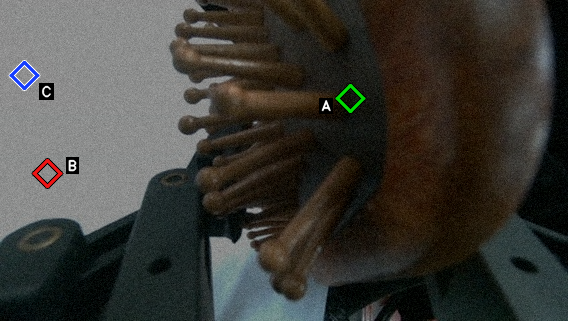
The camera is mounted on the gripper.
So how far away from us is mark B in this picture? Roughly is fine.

~7 inches

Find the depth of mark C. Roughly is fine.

~8 inches

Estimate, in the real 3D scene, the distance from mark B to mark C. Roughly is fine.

~3 inches

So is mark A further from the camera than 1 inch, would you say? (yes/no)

yes

